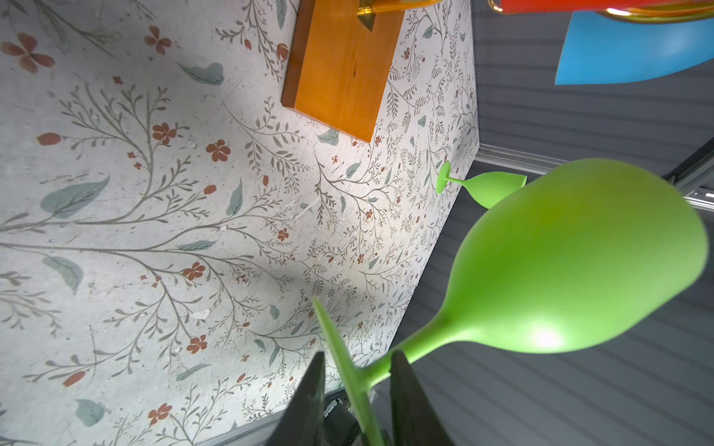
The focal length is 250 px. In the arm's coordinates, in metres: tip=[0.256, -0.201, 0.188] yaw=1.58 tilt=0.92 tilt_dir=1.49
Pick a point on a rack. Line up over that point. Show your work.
Rack: at (339, 73)
Going straight down, the gripper lands at: (173, 219)
Error right in the image: about 0.157 m
Error up in the image: about 0.085 m
Image right, in the arm's axes = (cos(yaw), sin(yaw)) = (cos(1.58), sin(1.58)) = (-0.009, 1.000)
Image up, in the arm's axes = (-sin(yaw), cos(yaw)) = (-1.000, -0.009)
Move = error right * image right + error up * image up = 0.157 * (-0.009, 1.000) + 0.085 * (-1.000, -0.009) = (-0.086, 0.156) m
New position = tip + move = (0.256, -0.201) + (-0.086, 0.156) = (0.170, -0.045) m
Length of the move = sqrt((-0.086)^2 + 0.156^2) = 0.178 m
Lined up to begin with (within 0.02 m)? 0.178 >= 0.02, so no
